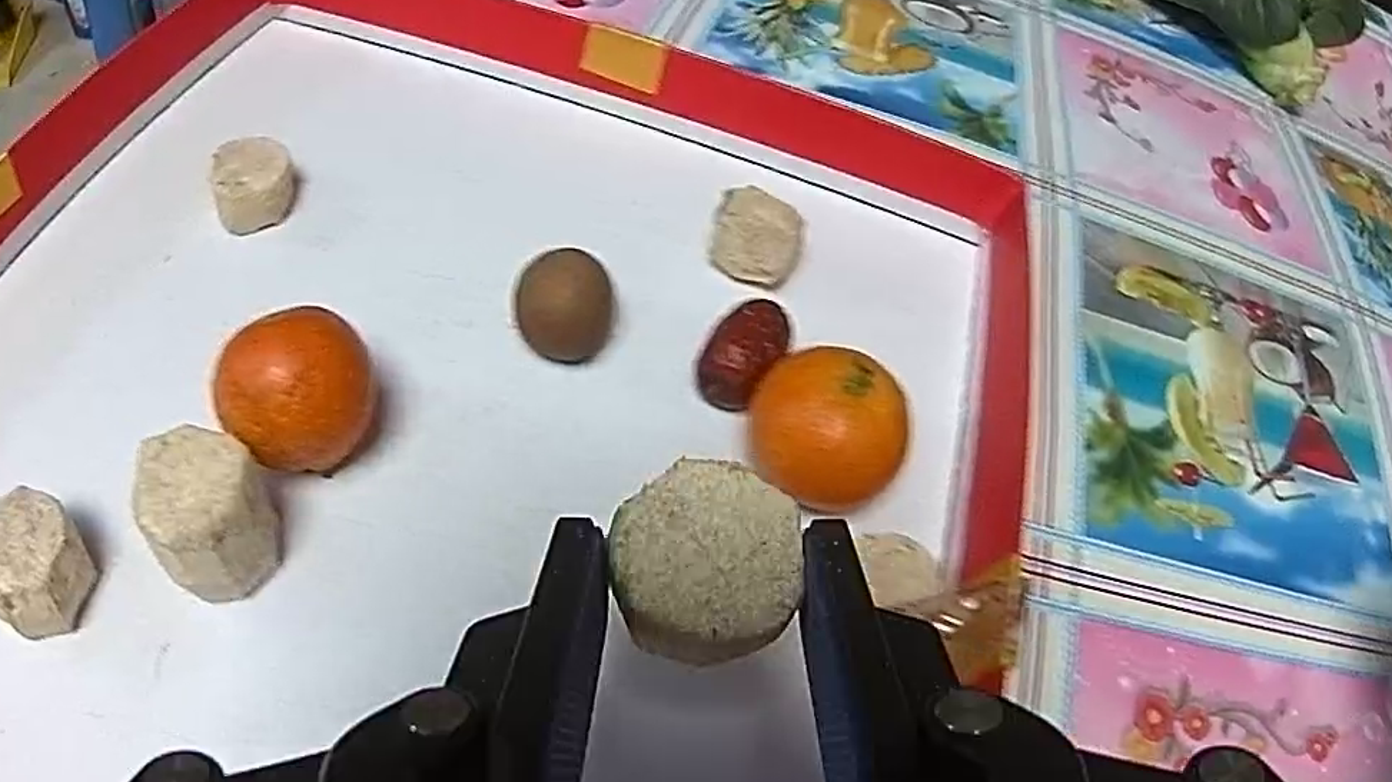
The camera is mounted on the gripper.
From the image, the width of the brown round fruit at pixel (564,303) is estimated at 2 cm.
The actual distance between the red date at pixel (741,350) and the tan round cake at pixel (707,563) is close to 8 cm.
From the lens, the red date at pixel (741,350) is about 19 cm away.
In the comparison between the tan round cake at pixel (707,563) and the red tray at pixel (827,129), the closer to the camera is the tan round cake.
